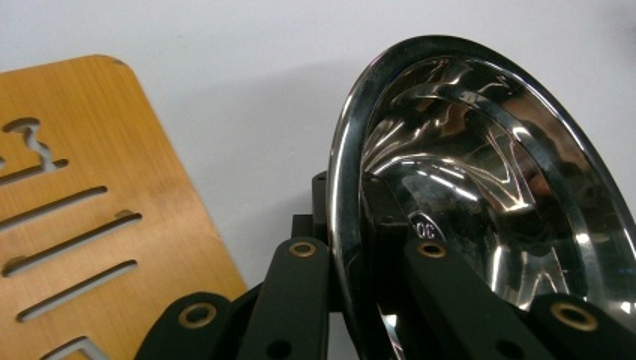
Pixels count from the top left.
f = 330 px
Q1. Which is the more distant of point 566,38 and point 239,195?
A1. That's point 566,38.

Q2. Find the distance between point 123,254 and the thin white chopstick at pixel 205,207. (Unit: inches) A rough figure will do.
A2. No thin white chopstick in view, so I can't say.

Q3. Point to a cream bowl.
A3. No cream bowl in view, so I can't say.

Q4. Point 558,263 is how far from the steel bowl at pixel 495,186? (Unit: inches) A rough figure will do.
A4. 2 inches or so.

